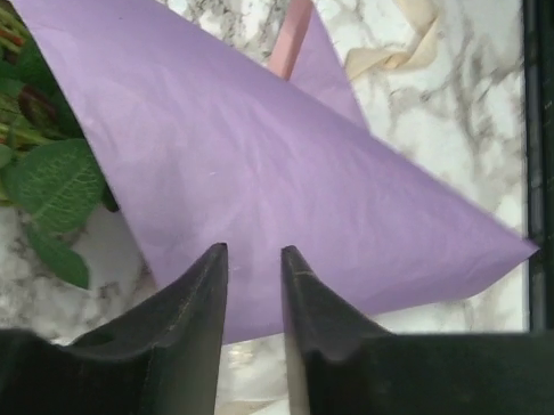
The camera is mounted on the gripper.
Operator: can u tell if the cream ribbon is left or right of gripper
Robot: right
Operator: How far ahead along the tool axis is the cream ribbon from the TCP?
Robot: 12 inches
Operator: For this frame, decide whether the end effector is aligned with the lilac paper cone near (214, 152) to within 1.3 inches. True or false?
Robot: true
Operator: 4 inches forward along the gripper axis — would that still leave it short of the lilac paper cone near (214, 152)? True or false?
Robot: false
